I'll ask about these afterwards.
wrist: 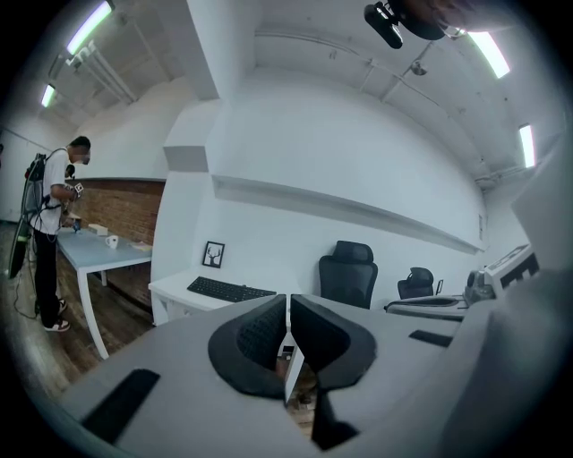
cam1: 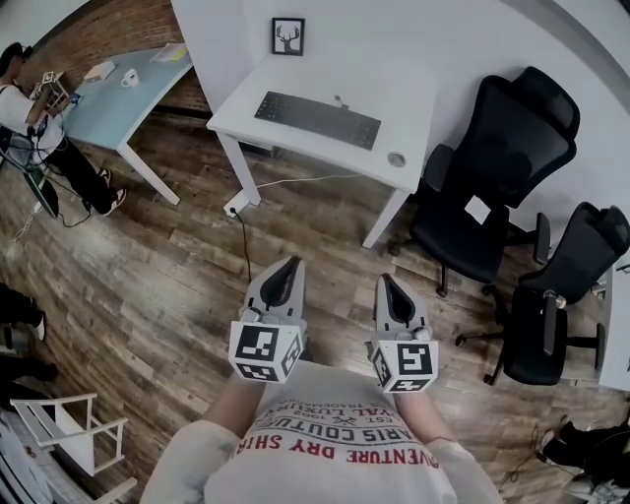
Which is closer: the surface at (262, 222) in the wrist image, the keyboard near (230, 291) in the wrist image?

keyboard near (230, 291) in the wrist image

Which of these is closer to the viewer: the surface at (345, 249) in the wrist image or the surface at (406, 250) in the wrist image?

surface at (345, 249) in the wrist image

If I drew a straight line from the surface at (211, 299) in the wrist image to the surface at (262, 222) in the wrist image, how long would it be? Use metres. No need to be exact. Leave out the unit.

0.70

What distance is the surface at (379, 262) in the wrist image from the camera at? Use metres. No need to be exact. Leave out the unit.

1.17

